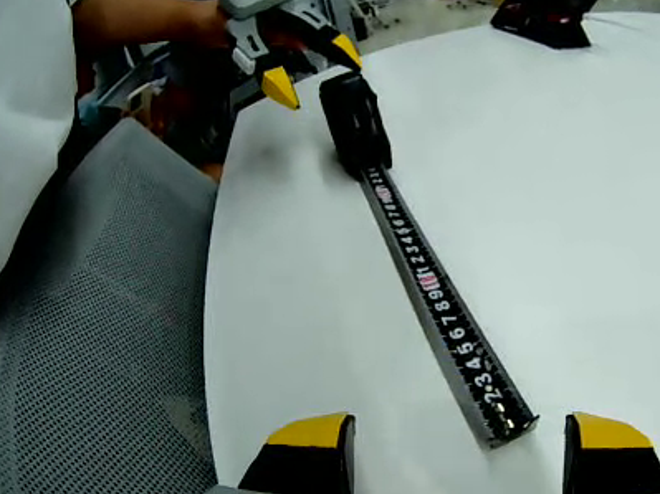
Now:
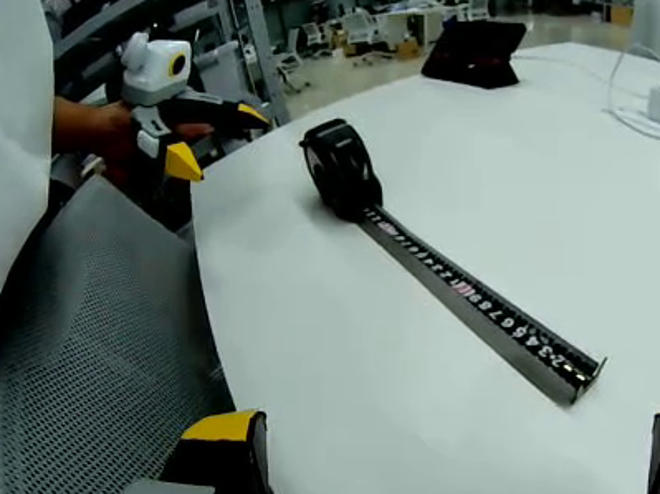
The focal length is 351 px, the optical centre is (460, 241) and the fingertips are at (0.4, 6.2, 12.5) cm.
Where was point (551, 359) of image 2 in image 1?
[486, 391]
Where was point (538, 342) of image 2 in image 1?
[479, 366]
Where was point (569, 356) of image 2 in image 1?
[507, 395]
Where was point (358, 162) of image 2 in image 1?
[361, 120]
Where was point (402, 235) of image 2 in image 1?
[395, 203]
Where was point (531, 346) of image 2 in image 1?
[470, 368]
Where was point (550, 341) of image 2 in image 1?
[493, 368]
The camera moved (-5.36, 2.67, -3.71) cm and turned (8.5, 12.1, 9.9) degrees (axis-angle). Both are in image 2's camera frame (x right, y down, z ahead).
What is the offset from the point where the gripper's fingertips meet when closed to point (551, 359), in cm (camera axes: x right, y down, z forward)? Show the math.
Same point in image 1: (486, 391)
Lens distortion: small
Corrected for the turn = (486, 391) rotated by (-8.5, -12.1, -9.9) degrees = (443, 456)
Parallax in x = 443 − 551 = -108 px
Pixels from centre = 443 − 460 = -17 px
Depth = (focal length × move right − pixels from centre × move ahead) ÷ parallax = (351 × (-5.36) − (-17) × (-3.71)) ÷ (-108) = (-1881.36 − 63.07) ÷ (-108) = -1944.43 ÷ (-108) = 18.0 cm
Right of the camera ≈ 5.0 cm
Down from the camera ≈ 6.4 cm
From the fingertips = (right, down, depth) − fingertips = (5.0, 6.4, 18.0) − (0.4, 6.2, 12.5) = (4.6, 0.2, 5.5) cm
Between the fingers? no
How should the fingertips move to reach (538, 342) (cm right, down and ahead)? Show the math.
Same point in image 1: (479, 366)
Lens distortion: small
Corrected for the turn = (479, 366) rotated by (-8.5, -12.1, -9.9) degrees = (431, 430)
Parallax in x = 431 − 538 = -107 px
Pixels from centre = 431 − 460 = -29 px
Depth = (focal length × move right − pixels from centre × move ahead) ÷ parallax = (351 × (-5.36) − (-29) × (-3.71)) ÷ (-107) = (-1881.36 − 107.59) ÷ (-107) = -1988.95 ÷ (-107) = 18.6 cm
Right of the camera ≈ 4.3 cm
Down from the camera ≈ 5.6 cm
From the fingertips = (right, down, depth) − fingertips = (4.3, 5.6, 18.6) − (0.4, 6.2, 12.5) = (3.9, -0.6, 6.1) cm
Between the fingers? no
